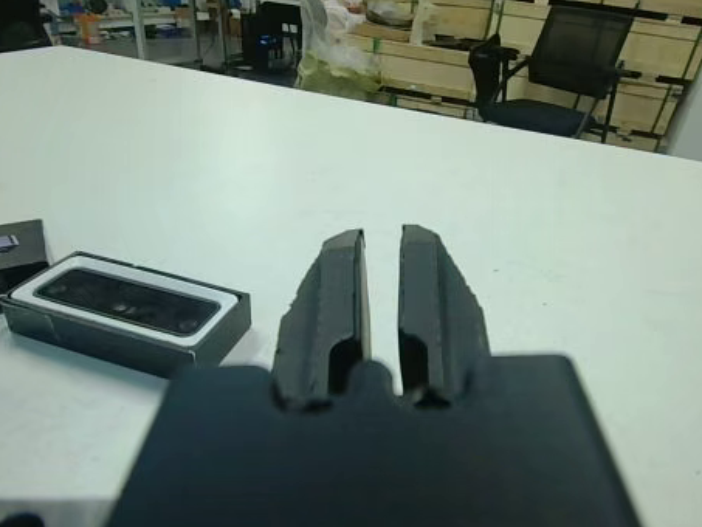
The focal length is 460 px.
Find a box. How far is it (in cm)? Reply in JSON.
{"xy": [28, 313], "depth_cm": 21.1}
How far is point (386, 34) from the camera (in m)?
2.752
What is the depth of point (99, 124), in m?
0.497
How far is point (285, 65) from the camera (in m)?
3.800
